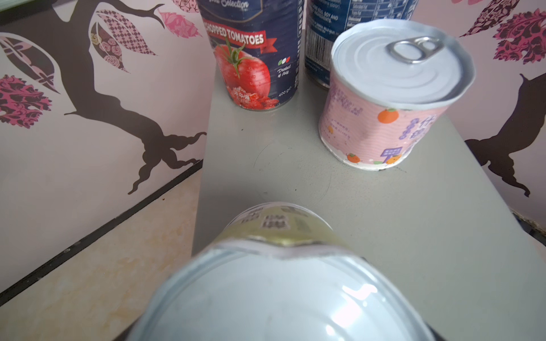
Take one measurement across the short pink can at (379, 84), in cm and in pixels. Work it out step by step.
Actual size ≈ 7.4 cm
Edge pixels: (333, 43), (429, 129)
Apparent size = √((429 − 333)² + (129 − 43)²) = 129 px
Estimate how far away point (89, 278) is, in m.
0.438
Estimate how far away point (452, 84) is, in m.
0.099
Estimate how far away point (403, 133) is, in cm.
10.9
